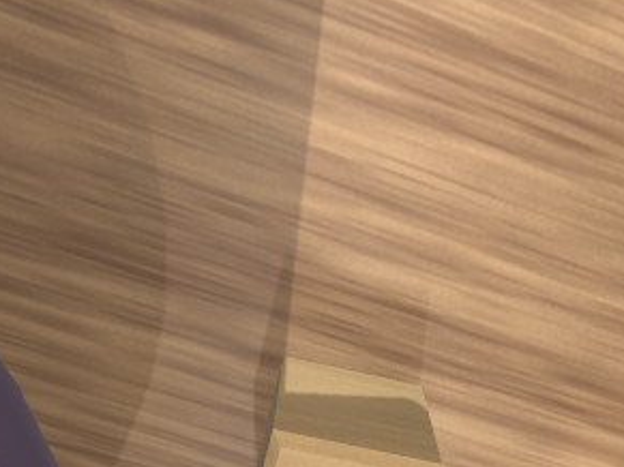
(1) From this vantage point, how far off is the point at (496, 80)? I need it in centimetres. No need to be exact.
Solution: Roughly 9 cm.
